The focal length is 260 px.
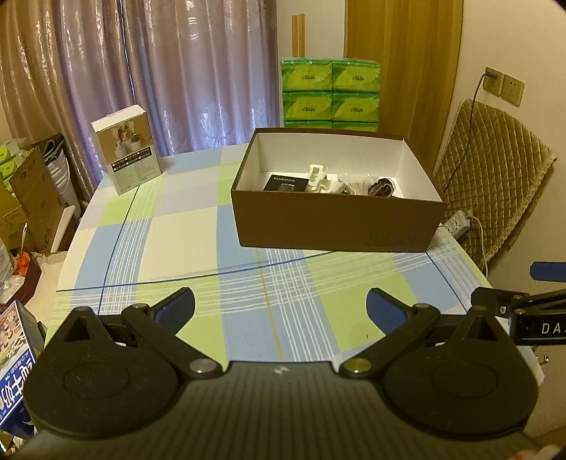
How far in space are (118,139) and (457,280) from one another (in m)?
0.763

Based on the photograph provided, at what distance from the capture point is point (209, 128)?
1.503 m

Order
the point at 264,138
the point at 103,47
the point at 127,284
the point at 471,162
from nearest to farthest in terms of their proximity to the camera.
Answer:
the point at 127,284 → the point at 264,138 → the point at 471,162 → the point at 103,47

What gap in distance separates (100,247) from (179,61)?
4.021ft

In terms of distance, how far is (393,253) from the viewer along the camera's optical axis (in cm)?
43.9

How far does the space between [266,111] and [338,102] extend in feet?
3.115

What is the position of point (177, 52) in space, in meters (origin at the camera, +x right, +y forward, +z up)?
(-0.579, 1.147, 0.959)

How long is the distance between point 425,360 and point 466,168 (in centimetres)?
97.7

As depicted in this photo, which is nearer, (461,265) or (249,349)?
(249,349)

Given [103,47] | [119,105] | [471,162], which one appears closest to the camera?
[471,162]

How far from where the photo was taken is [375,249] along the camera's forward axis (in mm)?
440

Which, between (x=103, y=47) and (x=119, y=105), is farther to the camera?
(x=119, y=105)

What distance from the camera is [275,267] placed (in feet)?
1.405

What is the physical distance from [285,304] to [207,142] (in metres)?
1.426

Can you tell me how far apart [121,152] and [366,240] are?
0.572 metres

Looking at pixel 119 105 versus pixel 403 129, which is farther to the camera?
pixel 119 105

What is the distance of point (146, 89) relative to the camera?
1.220 metres

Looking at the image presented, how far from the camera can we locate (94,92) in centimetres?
105.2

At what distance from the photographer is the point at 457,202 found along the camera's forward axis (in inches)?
32.70

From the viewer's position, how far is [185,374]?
57mm

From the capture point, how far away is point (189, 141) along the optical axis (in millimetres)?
1526

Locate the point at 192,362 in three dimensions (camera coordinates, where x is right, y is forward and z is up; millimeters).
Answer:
(-24, 61, -36)

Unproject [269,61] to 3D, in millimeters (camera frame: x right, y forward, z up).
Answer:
(-68, 1280, 930)
